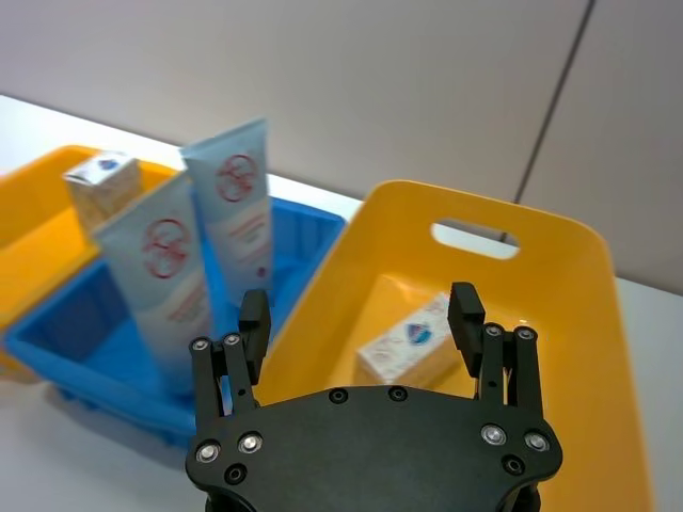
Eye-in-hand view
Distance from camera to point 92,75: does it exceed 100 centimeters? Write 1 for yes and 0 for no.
0

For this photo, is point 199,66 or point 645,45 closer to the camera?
point 645,45

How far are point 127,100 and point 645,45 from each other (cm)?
63.4 centimeters

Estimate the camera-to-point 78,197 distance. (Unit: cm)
39.0 centimeters

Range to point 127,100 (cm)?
62.0 centimeters

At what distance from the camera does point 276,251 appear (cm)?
46.3 centimeters

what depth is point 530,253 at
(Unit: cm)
36.6 centimeters

